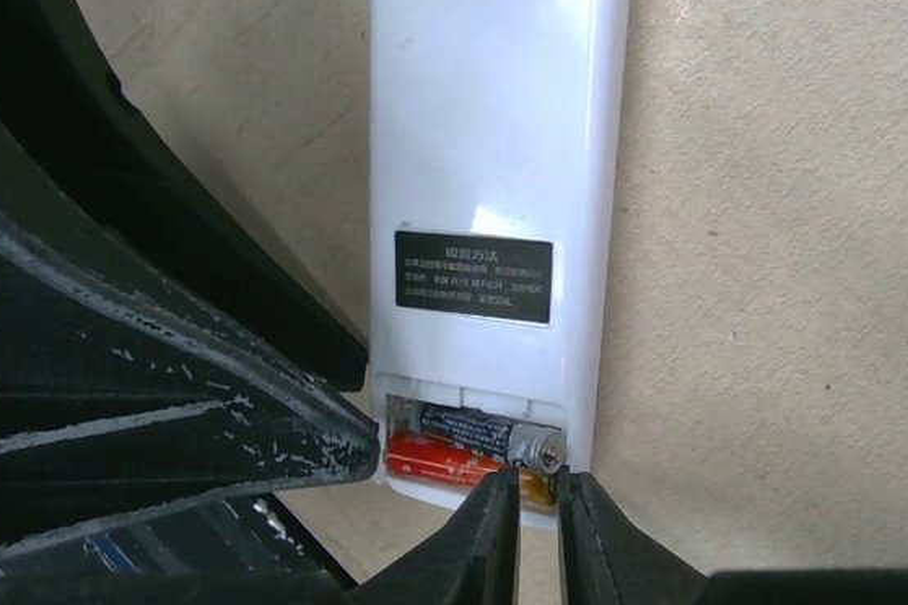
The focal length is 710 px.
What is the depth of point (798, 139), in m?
0.139
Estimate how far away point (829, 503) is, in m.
0.153
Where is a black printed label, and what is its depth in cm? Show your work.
Location: (475, 275)
Edge pixels: (469, 314), (476, 237)
Size in the image = sqrt((476 - 469)^2 + (314 - 237)^2) = 77 px
Physical size ≈ 1.7 cm
Distance = focal length * physical size / size in the image = 710 * 1.7 / 77 = 15.7 cm
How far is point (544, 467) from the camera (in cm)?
15.3
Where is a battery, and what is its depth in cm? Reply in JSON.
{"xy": [523, 444], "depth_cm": 15.3}
